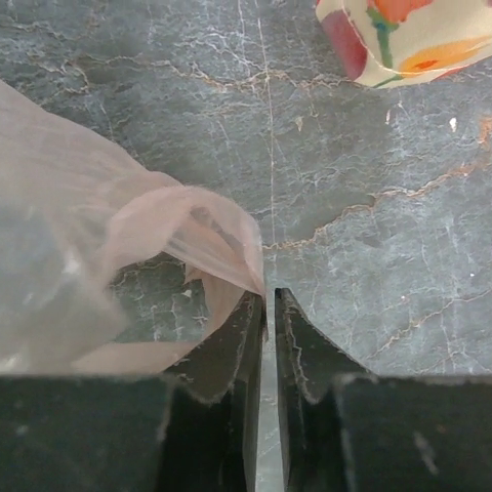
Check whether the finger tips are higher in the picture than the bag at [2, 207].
no
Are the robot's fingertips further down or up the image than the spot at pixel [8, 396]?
up
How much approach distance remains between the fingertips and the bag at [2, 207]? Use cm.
1.8
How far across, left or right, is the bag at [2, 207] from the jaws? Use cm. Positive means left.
8.6
